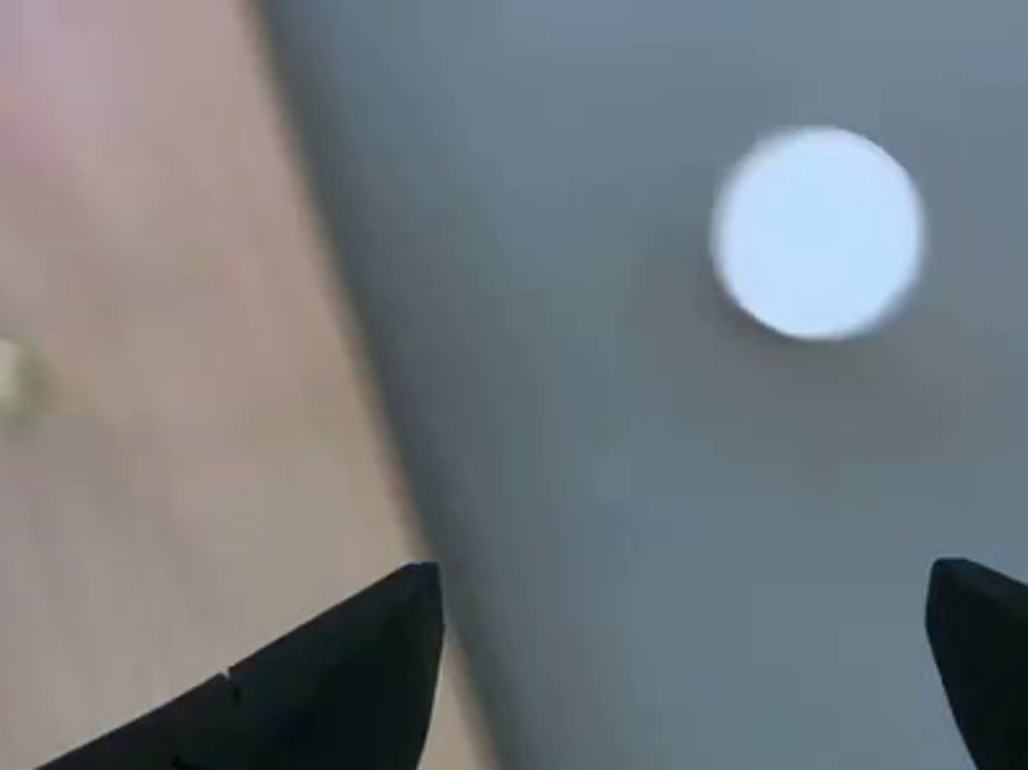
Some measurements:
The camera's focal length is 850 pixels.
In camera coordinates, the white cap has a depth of 18.4 centimeters.
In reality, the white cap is 4.6 centimeters wide.
